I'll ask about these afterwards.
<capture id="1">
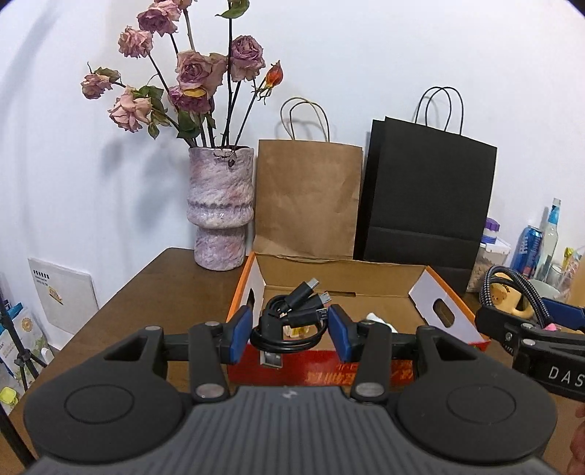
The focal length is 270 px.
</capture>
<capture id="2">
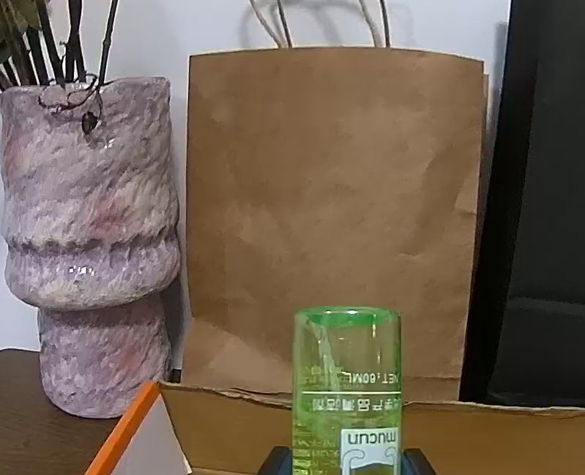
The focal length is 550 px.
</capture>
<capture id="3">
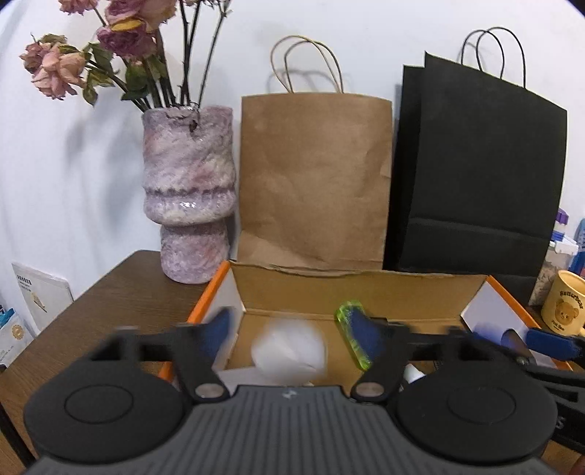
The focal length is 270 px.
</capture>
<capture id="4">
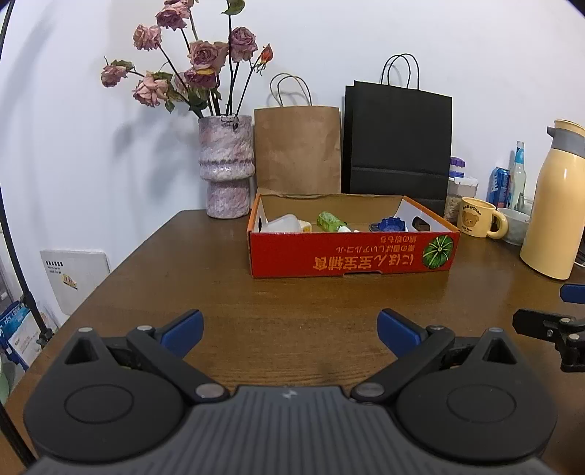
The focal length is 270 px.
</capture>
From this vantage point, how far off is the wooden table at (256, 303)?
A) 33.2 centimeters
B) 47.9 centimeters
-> A
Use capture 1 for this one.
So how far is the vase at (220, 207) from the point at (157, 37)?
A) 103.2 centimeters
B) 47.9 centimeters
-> B
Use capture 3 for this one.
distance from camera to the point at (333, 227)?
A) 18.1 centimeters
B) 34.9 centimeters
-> B
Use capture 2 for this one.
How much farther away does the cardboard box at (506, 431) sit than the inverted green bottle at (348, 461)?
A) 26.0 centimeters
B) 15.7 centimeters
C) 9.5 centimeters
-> B
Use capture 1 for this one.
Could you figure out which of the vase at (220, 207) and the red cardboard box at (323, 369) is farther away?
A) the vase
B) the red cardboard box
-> A
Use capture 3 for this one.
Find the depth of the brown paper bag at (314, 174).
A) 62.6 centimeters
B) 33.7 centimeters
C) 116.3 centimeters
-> B
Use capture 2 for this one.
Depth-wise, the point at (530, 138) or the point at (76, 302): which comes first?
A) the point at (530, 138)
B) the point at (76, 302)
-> A
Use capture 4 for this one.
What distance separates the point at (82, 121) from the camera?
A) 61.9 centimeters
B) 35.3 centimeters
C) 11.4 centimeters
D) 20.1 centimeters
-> A
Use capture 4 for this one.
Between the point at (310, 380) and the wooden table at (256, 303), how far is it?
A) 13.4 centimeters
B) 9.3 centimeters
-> A
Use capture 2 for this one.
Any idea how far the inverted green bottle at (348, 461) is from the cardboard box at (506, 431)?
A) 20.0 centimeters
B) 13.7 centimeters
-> A
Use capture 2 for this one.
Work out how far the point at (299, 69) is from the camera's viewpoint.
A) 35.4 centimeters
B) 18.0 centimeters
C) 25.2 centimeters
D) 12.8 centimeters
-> A
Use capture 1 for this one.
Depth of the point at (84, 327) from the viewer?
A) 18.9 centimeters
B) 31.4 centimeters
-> B
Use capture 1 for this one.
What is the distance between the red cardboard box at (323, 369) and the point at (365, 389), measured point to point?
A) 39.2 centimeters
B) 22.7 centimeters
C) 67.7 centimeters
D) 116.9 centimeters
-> B
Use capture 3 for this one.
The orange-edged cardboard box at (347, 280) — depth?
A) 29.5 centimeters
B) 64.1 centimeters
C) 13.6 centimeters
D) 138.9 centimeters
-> A
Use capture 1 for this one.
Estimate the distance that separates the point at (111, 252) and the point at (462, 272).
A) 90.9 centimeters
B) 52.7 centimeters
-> A
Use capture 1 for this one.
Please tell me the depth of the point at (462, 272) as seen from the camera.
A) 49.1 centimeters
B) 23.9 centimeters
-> A
